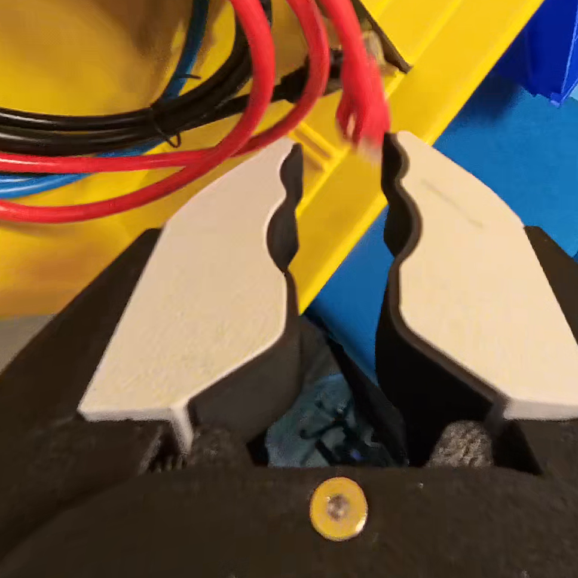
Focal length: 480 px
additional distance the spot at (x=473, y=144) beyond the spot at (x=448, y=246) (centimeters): 40.7
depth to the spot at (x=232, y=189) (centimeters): 10.5
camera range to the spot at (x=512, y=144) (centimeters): 47.9
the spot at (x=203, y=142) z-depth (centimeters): 20.4
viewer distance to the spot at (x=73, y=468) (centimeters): 6.7
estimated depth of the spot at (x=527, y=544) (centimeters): 5.2
